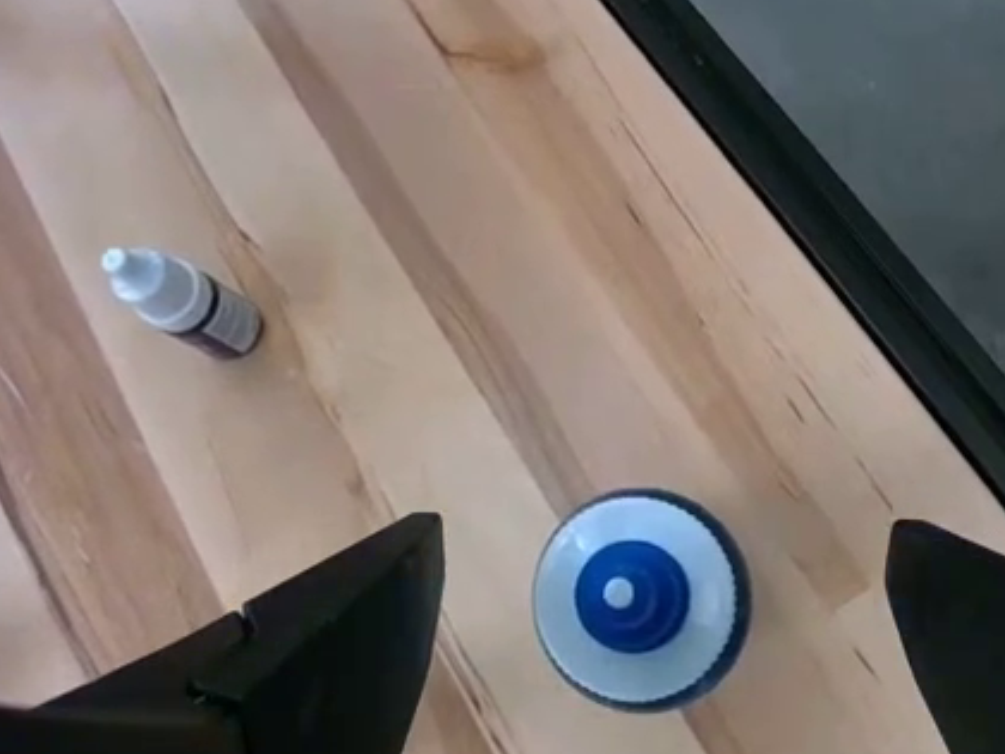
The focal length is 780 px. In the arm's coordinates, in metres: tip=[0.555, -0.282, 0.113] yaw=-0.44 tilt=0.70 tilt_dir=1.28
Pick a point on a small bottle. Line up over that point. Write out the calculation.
Small bottle: at (183, 302)
Going straight down, the gripper lands at: (683, 558)
Offset right in the image ≈ -0.125 m
Offset up in the image ≈ 0.075 m
Image right, in the arm's axes = (cos(yaw), sin(yaw)) = (cos(-0.44), sin(-0.44)) = (0.905, -0.426)
Image up, in the arm's axes = (-sin(yaw), cos(yaw)) = (0.426, 0.905)
Move = offset right · image right + offset up · image up = -0.125 · (0.905, -0.426) + 0.075 · (0.426, 0.905) = (-0.081, 0.121) m
Goal = tip + move = (0.555, -0.282) + (-0.081, 0.121) = (0.474, -0.161) m
Distance to move = √((-0.081)² + 0.121²) = 0.146 m
Lined up before the move (within 0.02 m)? 0.146 ≥ 0.02, so no
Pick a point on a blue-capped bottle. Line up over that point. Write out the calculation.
Blue-capped bottle: at (640, 597)
Going straight down, the gripper lands at: (683, 558)
Offset right in the image ≈ -0.006 m
Offset up in the image ≈ -0.007 m
Image right, in the arm's axes = (cos(yaw), sin(yaw)) = (cos(-0.44), sin(-0.44)) = (0.905, -0.426)
Image up, in the arm's axes = (-sin(yaw), cos(yaw)) = (0.426, 0.905)
Move = offset right · image right + offset up · image up = -0.006 · (0.905, -0.426) + (-0.007) · (0.426, 0.905) = (-0.008, -0.004) m
Goal = tip + move = (0.555, -0.282) + (-0.008, -0.004) = (0.547, -0.286) m
Distance to move = √((-0.008)² + (-0.004)²) = 0.009 m
Lined up before the move (within 0.02 m)? 0.009 < 0.02, so yes
